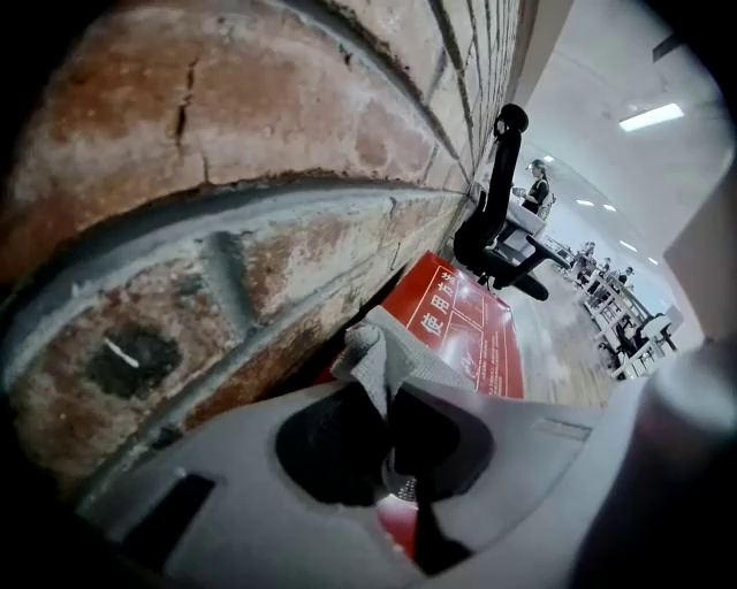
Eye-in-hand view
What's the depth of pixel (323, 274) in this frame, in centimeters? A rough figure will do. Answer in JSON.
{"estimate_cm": 9}
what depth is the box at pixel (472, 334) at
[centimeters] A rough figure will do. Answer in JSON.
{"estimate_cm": 18}
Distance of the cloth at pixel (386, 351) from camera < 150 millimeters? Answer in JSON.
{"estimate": true}
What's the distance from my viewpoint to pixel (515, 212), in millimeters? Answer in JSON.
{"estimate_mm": 973}
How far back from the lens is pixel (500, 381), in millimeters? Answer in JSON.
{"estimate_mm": 142}
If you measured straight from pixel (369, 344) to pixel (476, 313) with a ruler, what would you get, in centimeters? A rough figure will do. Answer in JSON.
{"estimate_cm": 18}
